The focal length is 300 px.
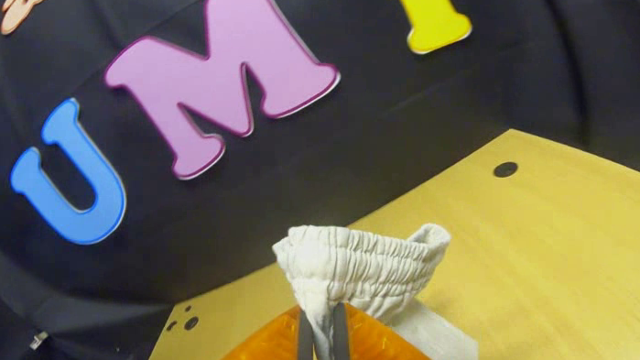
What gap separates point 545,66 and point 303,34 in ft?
2.019

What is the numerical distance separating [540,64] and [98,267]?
126.6 cm

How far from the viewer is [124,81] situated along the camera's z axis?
410 millimetres

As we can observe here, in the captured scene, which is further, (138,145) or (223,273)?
(223,273)

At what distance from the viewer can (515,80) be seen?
1.808 feet

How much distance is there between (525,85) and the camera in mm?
558

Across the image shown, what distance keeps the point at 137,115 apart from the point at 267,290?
0.476 metres

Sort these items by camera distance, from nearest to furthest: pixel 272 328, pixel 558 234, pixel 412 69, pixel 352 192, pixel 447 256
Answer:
pixel 272 328
pixel 558 234
pixel 447 256
pixel 412 69
pixel 352 192

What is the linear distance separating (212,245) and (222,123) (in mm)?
307

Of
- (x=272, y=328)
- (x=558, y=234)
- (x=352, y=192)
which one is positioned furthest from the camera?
(x=352, y=192)

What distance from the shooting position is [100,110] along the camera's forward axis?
0.424 meters

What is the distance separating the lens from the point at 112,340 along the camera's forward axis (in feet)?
2.018

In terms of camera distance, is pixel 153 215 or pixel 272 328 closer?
pixel 272 328

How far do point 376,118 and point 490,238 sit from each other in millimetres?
317

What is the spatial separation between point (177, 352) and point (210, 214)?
41.1 centimetres

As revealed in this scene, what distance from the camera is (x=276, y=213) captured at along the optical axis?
0.592 meters

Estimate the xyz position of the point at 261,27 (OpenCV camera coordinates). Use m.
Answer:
(-0.098, -0.287, 0.422)

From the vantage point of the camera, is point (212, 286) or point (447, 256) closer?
point (447, 256)

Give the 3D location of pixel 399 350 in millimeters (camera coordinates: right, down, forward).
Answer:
(29, 71, 89)

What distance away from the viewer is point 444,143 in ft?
1.949

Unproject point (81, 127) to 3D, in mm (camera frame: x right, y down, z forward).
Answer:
(-468, -117, 427)

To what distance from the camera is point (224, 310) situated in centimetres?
58.6

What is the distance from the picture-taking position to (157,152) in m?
0.483
